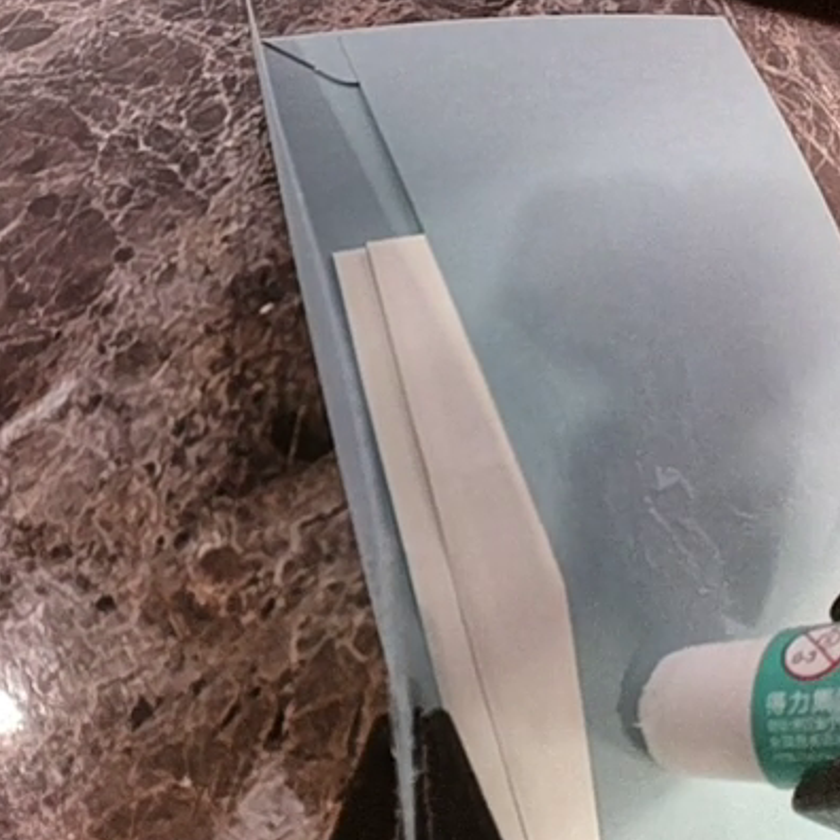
In a sideways sweep starting at the far right edge of the camera view, does the gripper line up with the green-and-white glue stick at pixel <766, 709> before or after its current spot?

before

To get closer to the green-and-white glue stick at pixel <766, 709>, which way should the gripper slide sideways in the camera's view, left or right?

right

Sliding a ruler held flat across the picture from its bottom edge upward, which of the green-and-white glue stick at pixel <766, 709> or the envelope at pixel <607, 185> does the ruler reach first?

the green-and-white glue stick

If the envelope at pixel <607, 185> were moved to exactly where the green-and-white glue stick at pixel <766, 709> is, would it look smaller in the photo?

no

Suppose the lens is sharp at the distance of the green-and-white glue stick at pixel <766, 709>. Is the envelope at pixel <607, 185> blurry from being behind the focus or in front of the focus?

behind the focus

